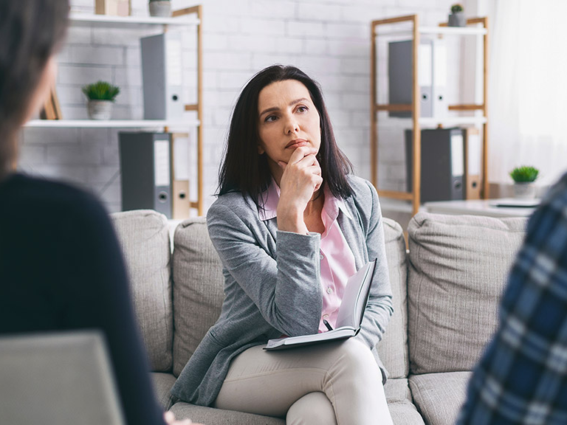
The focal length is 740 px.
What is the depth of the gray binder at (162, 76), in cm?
311.1
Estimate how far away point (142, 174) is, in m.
3.123
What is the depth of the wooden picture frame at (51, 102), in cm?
299.8
